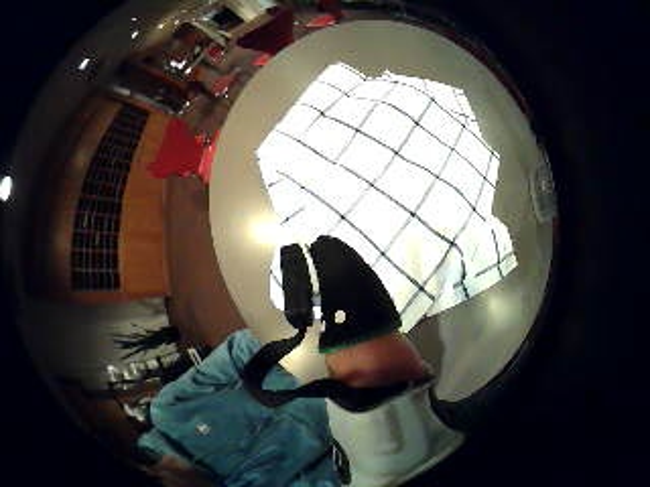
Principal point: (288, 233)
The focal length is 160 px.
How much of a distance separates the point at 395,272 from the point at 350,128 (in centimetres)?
19.1

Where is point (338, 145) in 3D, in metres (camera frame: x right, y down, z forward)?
(0.067, -0.119, 0.190)

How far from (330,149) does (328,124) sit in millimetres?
44

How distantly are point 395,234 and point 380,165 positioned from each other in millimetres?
83

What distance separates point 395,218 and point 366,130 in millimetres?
119

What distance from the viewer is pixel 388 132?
0.500 ft

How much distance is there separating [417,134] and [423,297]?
188 mm

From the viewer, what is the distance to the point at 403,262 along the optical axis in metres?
0.14

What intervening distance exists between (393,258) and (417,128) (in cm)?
16.3

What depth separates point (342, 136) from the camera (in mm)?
187

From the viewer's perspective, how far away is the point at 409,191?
0.467 feet

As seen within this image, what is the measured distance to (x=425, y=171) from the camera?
0.434 ft

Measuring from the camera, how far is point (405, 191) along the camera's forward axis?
145 millimetres

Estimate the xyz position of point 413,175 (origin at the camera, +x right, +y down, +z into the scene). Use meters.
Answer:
(0.139, -0.064, 0.140)

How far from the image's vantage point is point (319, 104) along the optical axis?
0.672ft

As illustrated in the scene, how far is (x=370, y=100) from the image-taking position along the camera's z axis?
0.16 metres

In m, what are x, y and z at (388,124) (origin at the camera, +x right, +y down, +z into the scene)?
(0.127, -0.138, 0.152)

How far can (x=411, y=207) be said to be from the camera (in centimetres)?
14.1
